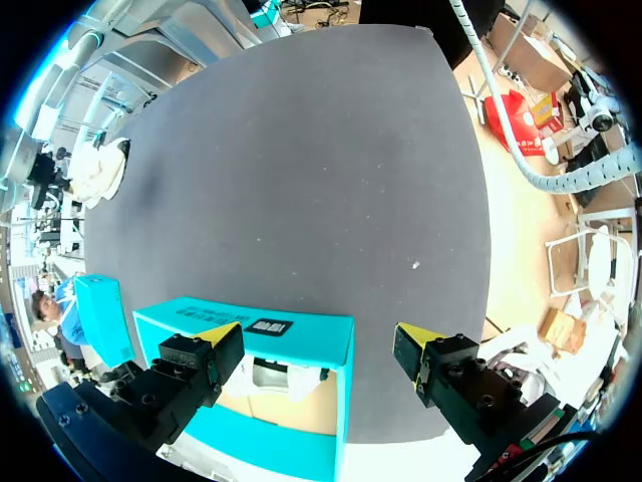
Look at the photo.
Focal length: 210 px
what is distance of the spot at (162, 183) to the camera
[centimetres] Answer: It's 41.0 cm away.
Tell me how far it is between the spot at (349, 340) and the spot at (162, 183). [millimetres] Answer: Straight line: 541 mm.
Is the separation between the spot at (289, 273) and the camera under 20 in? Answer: yes
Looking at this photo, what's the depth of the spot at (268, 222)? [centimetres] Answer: Looks like 34.3 cm.
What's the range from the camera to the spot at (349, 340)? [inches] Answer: Maybe 9.8 in.
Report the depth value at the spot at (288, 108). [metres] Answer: Approximately 0.333 m.
